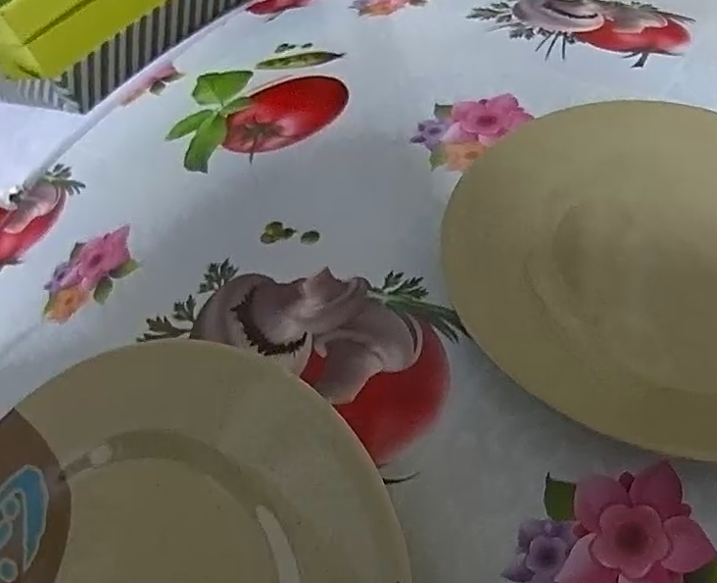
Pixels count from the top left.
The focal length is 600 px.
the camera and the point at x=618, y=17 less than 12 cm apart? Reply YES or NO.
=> NO
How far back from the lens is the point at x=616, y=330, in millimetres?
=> 158 mm
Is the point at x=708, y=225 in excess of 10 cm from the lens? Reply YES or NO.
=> YES
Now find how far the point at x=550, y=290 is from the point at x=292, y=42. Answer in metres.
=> 0.256 m
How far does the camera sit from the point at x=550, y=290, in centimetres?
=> 17.1 cm
